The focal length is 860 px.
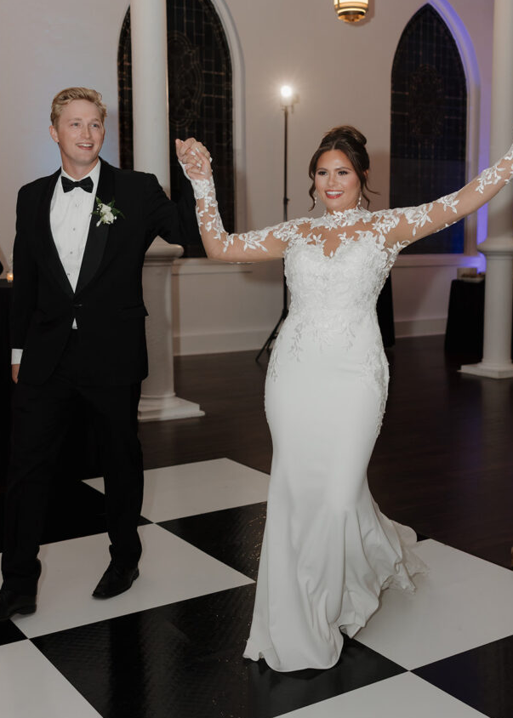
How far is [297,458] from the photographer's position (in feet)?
8.21

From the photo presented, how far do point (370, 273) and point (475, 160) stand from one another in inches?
363

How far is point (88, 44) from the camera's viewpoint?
26.7ft

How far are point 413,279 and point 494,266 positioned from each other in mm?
3134

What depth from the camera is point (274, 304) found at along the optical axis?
9646 mm

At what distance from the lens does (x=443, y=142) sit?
35.7ft

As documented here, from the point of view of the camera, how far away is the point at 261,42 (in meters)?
9.19

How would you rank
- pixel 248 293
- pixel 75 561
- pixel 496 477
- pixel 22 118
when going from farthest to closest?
pixel 248 293 → pixel 22 118 → pixel 496 477 → pixel 75 561

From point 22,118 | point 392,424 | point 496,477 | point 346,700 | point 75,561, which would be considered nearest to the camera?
point 346,700

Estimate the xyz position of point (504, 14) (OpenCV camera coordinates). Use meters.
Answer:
(2.05, -2.84, 7.14)

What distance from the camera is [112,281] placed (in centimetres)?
272

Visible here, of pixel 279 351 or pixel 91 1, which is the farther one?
pixel 91 1

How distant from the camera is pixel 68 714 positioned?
2.21m

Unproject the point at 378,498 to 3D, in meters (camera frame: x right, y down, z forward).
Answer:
(0.57, 0.65, 4.07)

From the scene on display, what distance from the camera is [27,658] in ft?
8.25

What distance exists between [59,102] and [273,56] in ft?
23.4

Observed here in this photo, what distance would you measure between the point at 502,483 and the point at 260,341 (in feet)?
18.0

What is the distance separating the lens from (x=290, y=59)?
9409 millimetres

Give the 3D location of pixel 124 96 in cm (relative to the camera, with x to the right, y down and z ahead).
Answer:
(-132, -262, 858)

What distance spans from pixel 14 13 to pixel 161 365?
3963 mm

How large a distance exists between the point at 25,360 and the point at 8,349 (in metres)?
1.67

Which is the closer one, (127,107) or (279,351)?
(279,351)
